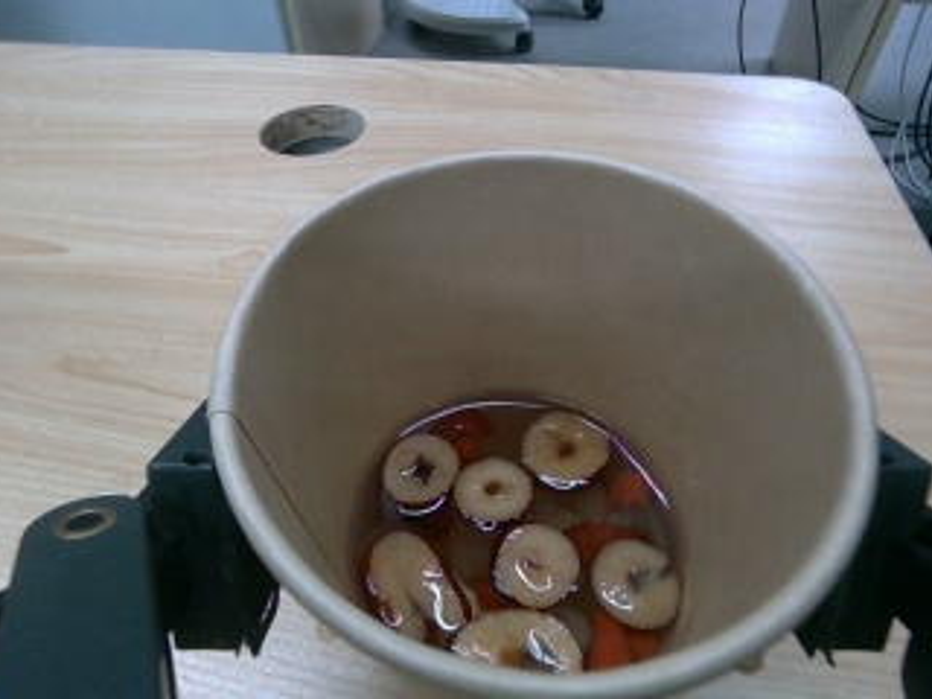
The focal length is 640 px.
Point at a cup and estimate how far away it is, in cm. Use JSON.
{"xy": [525, 272], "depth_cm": 11.5}
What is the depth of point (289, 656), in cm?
13.5
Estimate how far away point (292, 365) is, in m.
0.089
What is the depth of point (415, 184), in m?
0.096
